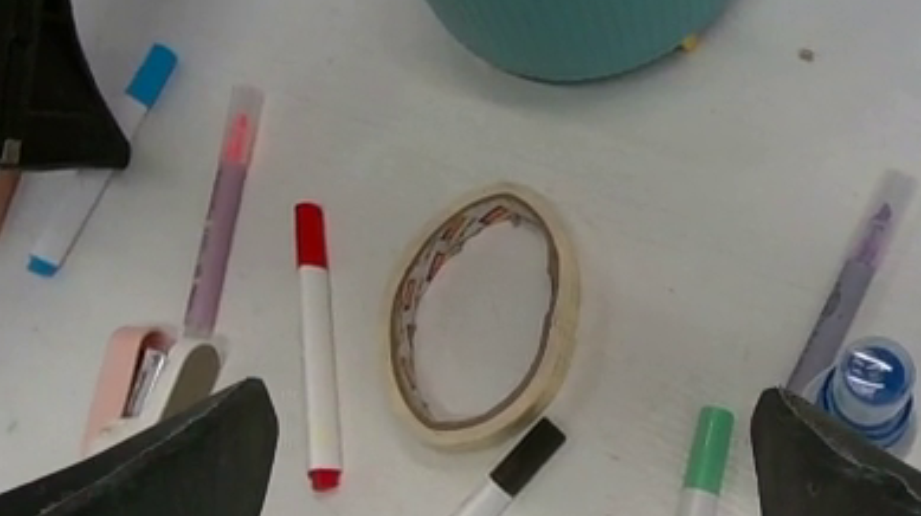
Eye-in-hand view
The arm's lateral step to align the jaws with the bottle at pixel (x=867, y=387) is 3.0 in right.
